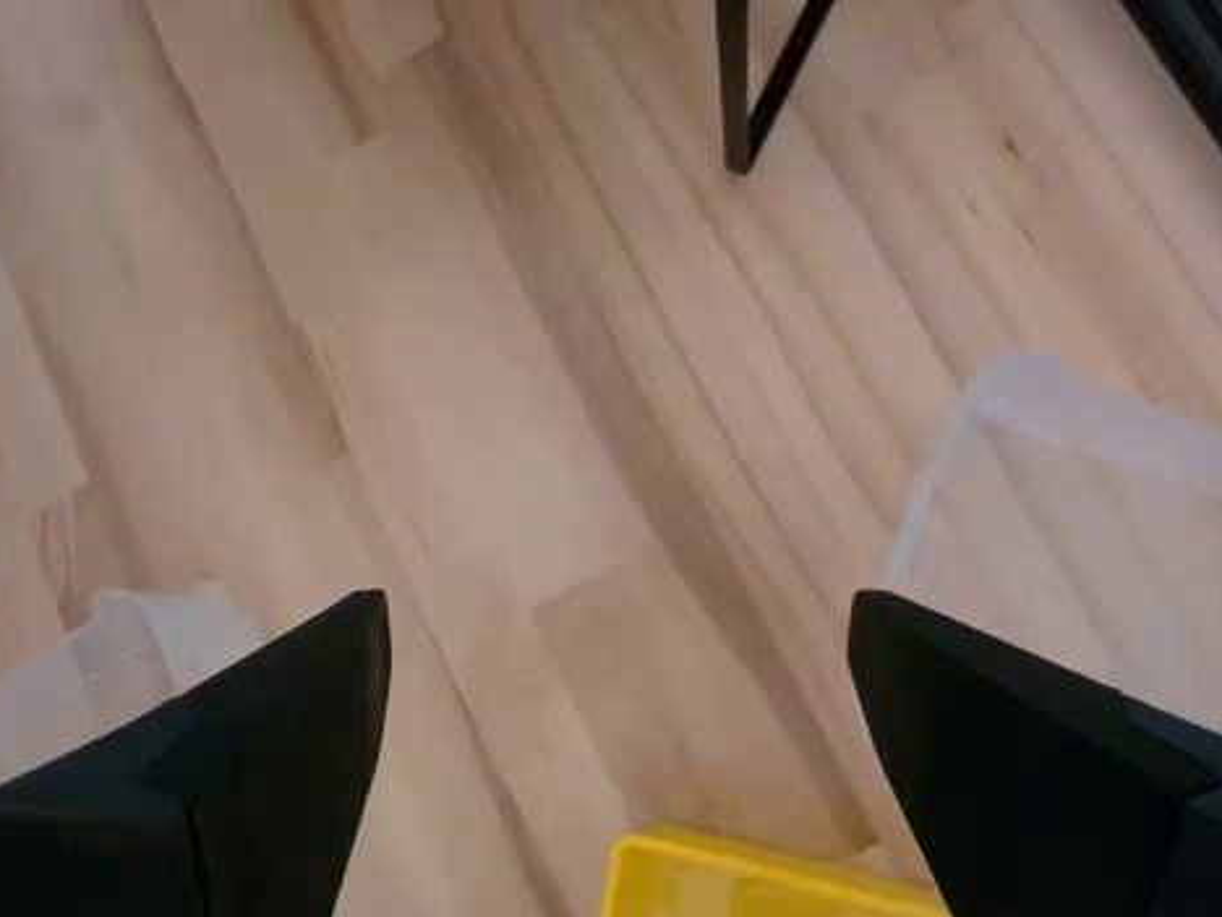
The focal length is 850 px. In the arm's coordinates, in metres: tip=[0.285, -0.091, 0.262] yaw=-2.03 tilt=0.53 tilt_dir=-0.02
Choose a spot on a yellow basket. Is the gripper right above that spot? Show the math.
Yellow basket: at (701, 886)
Going straight down, the gripper lands at: (726, 587)
Gap right in the image ≈ -0.013 m
Gap up in the image ≈ -0.127 m
Image right, in the arm's axes = (cos(yaw), sin(yaw)) = (cos(-2.03), sin(-2.03)) = (-0.443, -0.896)
Image up, in the arm's axes = (-sin(yaw), cos(yaw)) = (0.896, -0.443)
Move = gap right * image right + gap up * image up = -0.013 * (-0.443, -0.896) + (-0.127) * (0.896, -0.443) = (-0.108, 0.068) m
Goal = tip + move = (0.285, -0.091) + (-0.108, 0.068) = (0.177, -0.023) m
Distance to move = sqrt((-0.108)^2 + 0.068^2) = 0.128 m
Lined up (within 0.02 m)? 0.128 >= 0.02, so no
